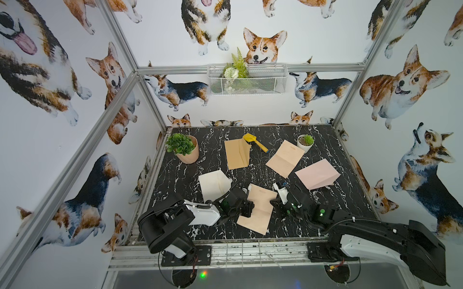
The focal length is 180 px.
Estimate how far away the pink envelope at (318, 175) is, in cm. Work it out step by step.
Actual size ~ 14.6 cm
Opposite edges: (313, 163), (324, 187)
Apparent size = sqrt((324 - 313)**2 + (187 - 163)**2) = 26 px
Depth = focal length * actual size / apparent size = 180 * 14.6 / 26 = 101.1 cm
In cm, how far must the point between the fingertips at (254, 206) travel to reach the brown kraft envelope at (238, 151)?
35.3
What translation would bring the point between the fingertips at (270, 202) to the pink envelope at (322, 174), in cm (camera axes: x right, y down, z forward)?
32.0, -9.4, 19.5
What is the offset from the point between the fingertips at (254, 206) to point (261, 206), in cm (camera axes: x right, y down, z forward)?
3.7, 0.3, 0.6
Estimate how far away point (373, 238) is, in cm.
50.2
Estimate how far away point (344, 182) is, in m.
0.977
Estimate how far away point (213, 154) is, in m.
1.102
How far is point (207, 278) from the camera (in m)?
0.762
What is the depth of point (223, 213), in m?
0.668
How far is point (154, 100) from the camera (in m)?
1.093
